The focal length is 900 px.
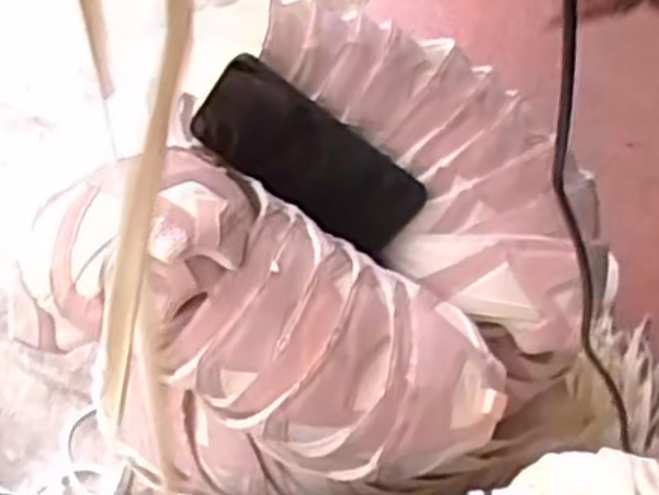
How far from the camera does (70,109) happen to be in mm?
1183

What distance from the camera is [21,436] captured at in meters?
0.994

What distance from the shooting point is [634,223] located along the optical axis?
1076 millimetres

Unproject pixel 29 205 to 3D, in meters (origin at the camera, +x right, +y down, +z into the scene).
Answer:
(-0.380, -0.054, 1.151)

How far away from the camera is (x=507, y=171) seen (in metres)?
0.641

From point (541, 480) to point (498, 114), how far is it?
0.278 m

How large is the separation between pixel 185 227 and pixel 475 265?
0.694 feet

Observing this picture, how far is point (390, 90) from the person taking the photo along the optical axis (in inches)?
25.47

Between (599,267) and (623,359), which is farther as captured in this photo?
(623,359)

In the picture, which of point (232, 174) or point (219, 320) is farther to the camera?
point (232, 174)

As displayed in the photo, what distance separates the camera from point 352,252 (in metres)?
0.646

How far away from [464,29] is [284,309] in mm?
782

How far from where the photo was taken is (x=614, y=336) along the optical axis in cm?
99.6

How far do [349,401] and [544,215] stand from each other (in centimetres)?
19.5

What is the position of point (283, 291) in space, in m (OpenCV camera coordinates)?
(-0.030, 0.028, 0.585)

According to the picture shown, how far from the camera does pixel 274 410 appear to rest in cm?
57.6

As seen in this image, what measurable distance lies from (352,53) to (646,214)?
1.866ft

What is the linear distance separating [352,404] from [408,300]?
83 millimetres

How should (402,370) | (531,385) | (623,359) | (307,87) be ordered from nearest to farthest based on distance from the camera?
1. (402,370)
2. (307,87)
3. (531,385)
4. (623,359)

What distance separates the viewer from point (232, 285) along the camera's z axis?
0.588 metres

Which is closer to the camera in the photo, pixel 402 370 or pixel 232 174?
pixel 402 370

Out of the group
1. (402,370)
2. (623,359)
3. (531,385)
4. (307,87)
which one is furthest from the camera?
(623,359)

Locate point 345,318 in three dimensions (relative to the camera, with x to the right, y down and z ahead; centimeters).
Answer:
(1.0, 4.5, 57.3)
